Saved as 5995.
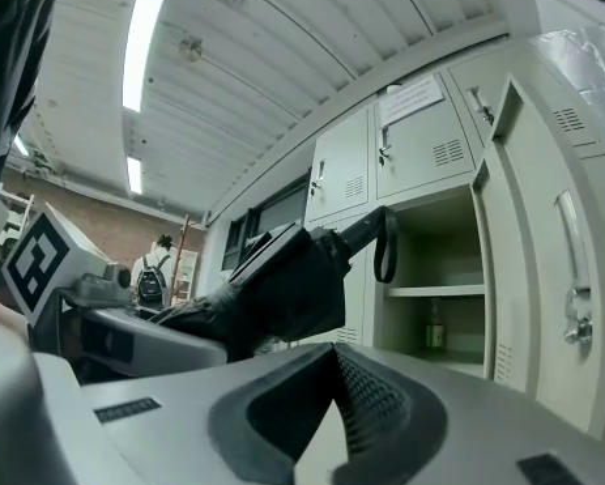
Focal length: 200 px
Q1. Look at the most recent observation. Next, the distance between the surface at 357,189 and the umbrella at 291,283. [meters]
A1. 0.507 m

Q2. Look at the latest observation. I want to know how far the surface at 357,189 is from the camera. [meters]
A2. 0.583 m

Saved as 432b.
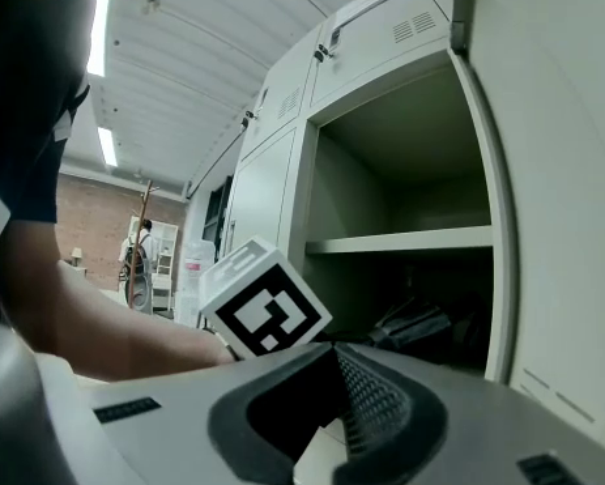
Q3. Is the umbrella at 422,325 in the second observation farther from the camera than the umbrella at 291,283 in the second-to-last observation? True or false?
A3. true

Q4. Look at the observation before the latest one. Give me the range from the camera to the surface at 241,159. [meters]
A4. 2.779 m

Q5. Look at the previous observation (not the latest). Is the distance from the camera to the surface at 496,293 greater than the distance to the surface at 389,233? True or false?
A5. true

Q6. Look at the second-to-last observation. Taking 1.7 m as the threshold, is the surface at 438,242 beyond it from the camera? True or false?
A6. false

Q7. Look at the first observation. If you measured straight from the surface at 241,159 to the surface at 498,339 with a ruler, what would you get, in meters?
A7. 3.157 m

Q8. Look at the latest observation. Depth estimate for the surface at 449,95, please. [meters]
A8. 0.192 m

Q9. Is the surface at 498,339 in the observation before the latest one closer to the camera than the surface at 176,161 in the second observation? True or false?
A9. true

